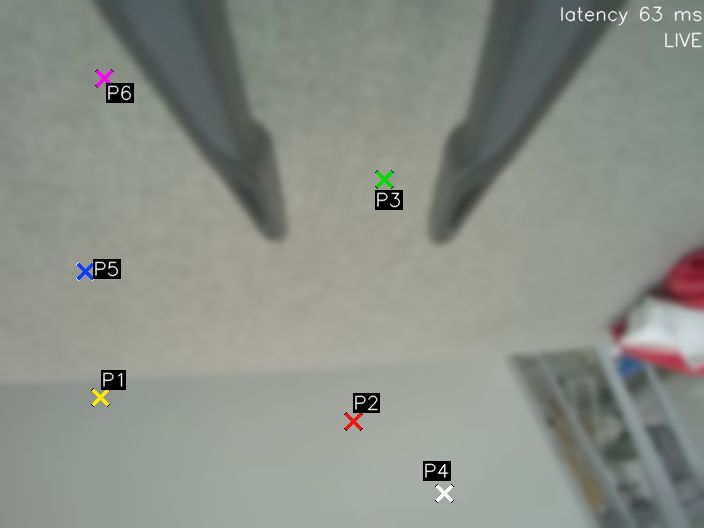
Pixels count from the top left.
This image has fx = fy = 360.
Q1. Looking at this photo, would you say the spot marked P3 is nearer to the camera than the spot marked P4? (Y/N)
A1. Y

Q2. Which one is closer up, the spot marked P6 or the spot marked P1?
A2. the spot marked P6

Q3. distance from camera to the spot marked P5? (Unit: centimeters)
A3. about 16.0cm

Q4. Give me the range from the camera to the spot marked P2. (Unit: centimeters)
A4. about 53.8cm

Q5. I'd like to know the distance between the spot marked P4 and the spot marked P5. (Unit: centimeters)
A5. about 54.5cm

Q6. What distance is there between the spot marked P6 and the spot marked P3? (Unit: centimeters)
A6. about 9.9cm

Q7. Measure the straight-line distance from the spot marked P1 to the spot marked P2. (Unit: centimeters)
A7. about 33.0cm

